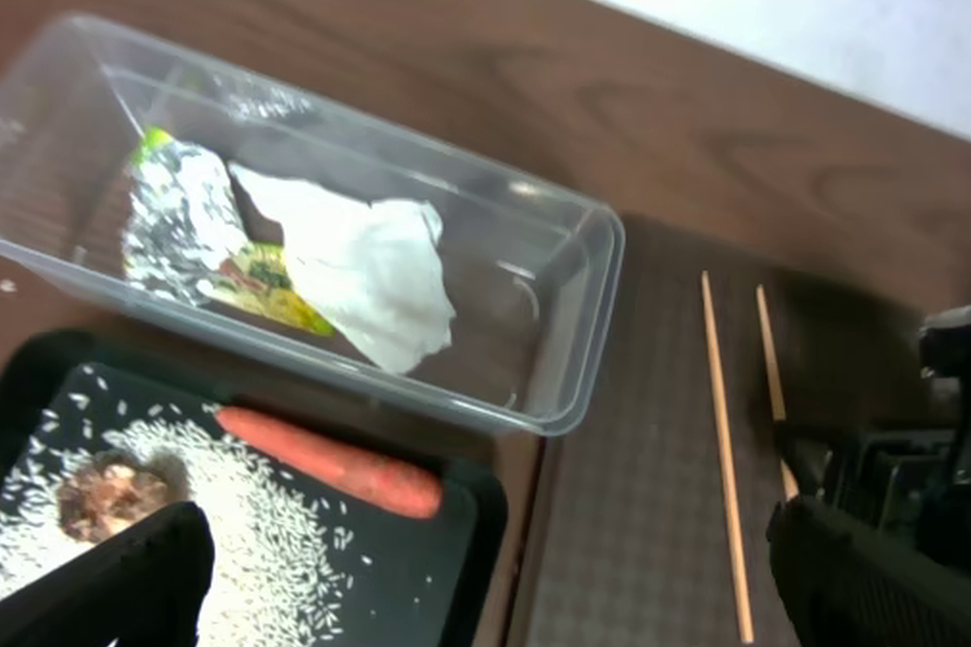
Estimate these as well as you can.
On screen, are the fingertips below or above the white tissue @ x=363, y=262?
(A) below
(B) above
A
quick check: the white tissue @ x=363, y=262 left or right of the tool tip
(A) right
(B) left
B
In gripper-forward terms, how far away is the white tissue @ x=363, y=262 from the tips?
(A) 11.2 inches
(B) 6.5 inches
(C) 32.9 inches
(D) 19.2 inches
A
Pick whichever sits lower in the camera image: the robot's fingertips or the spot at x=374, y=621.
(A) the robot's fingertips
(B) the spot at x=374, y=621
B
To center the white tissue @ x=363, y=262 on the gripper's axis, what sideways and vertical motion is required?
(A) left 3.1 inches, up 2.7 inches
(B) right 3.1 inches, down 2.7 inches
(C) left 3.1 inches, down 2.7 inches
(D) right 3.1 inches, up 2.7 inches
C
